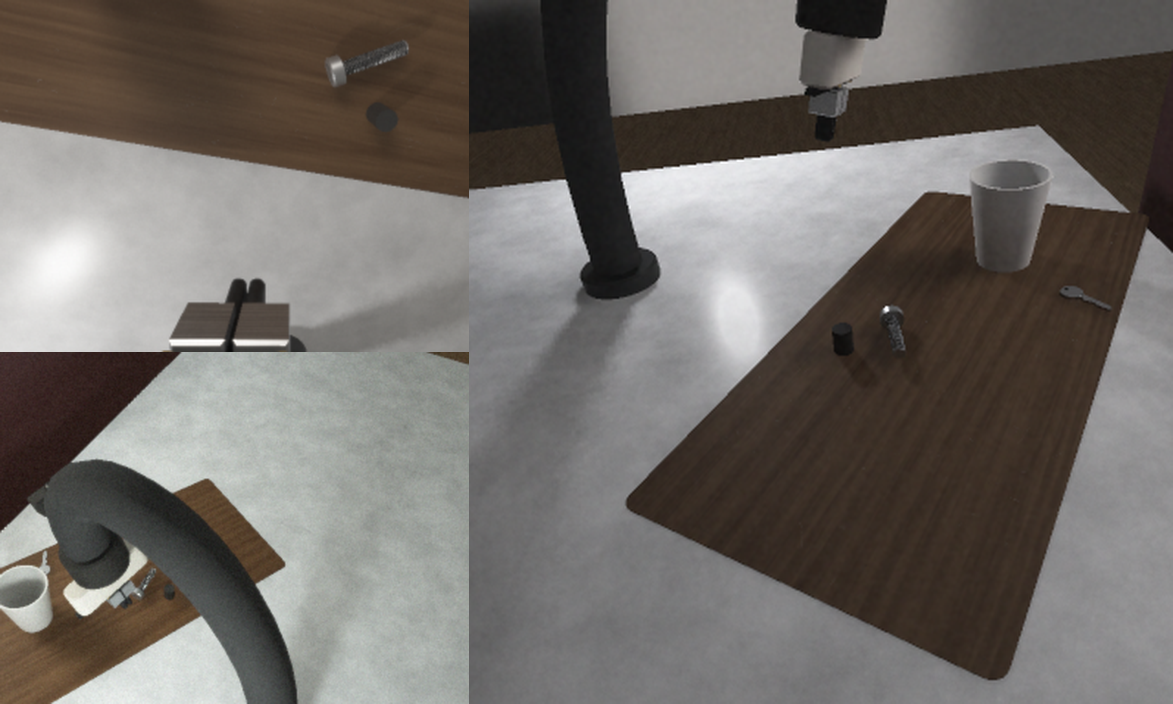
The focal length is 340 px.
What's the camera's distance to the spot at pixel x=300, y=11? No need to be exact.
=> 24 centimetres
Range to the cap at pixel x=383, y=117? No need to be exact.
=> 25 centimetres
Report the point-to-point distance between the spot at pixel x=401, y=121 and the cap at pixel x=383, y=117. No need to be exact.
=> 4 centimetres
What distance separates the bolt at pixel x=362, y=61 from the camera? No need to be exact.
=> 24 centimetres
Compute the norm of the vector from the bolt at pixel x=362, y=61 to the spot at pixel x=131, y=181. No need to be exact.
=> 21 centimetres
